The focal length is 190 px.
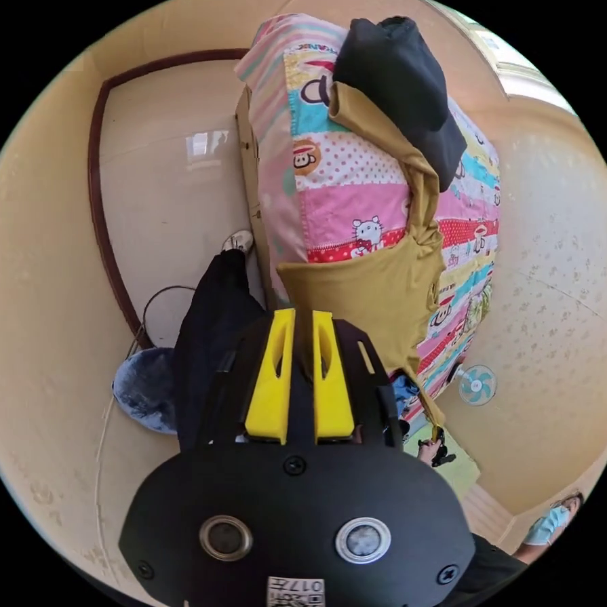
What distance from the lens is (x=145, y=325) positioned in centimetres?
69.9

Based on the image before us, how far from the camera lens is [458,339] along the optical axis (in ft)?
3.85

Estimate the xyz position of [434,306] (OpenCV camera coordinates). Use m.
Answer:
(0.518, 0.004, 0.656)

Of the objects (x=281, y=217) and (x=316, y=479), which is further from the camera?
(x=281, y=217)

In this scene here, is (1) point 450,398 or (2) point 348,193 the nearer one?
(2) point 348,193

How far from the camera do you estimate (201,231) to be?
67.3 centimetres

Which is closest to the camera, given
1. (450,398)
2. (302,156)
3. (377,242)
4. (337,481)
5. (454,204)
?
(337,481)

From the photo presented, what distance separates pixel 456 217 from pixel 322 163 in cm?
66.8

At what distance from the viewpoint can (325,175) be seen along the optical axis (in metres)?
0.31

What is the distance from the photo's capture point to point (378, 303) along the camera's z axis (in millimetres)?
476

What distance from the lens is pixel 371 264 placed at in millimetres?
403

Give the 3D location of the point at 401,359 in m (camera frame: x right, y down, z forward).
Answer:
(0.395, 0.218, 0.687)

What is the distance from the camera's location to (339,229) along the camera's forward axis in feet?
1.17

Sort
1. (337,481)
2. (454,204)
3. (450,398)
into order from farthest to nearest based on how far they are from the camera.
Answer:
(450,398) > (454,204) > (337,481)

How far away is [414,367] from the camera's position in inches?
28.91

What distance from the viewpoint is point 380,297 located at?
1.553 feet

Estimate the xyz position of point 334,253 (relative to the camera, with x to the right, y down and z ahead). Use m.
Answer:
(0.062, -0.100, 0.371)

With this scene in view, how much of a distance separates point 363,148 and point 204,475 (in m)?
0.49

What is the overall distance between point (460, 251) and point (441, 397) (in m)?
2.16

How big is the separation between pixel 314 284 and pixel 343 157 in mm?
262

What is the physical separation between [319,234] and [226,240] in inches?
20.38

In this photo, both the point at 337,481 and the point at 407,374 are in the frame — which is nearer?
the point at 337,481

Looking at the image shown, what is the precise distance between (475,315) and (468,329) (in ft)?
0.42
